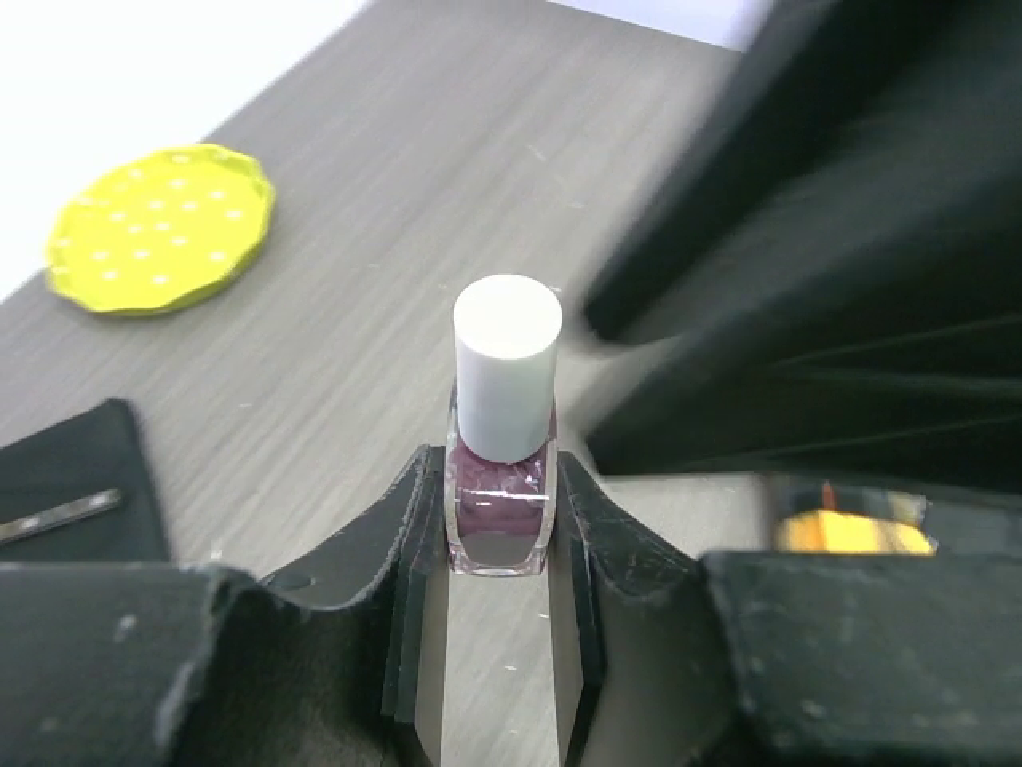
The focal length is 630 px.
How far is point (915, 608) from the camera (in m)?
0.032
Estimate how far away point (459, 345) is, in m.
0.086
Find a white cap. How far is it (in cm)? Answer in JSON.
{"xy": [505, 312], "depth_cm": 8.7}
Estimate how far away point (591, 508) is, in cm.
10.4
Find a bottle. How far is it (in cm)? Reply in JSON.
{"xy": [502, 427], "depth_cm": 9.5}
